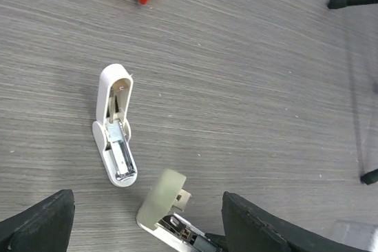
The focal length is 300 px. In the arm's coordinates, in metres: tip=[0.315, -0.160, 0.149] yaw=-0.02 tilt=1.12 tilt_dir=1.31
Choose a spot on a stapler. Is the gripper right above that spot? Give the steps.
Stapler: pixel (167, 200)
Spot straight below the gripper: (80, 209)
Offset right in the image ≈ 0.053 m
Offset up in the image ≈ 0.006 m
Image right, in the arm's axes = (cos(yaw), sin(yaw)) = (cos(-0.02), sin(-0.02)) = (1.000, -0.020)
Image up, in the arm's axes = (-sin(yaw), cos(yaw)) = (0.020, 1.000)
Move = offset right × image right + offset up × image up = 0.053 × (1.000, -0.020) + 0.006 × (0.020, 1.000) = (0.053, 0.005) m
Goal = tip + move = (0.315, -0.160) + (0.053, 0.005) = (0.368, -0.155) m
Length of the move = √(0.053² + 0.005²) = 0.053 m
Lined up (within 0.02 m)? 0.053 ≥ 0.02, so no
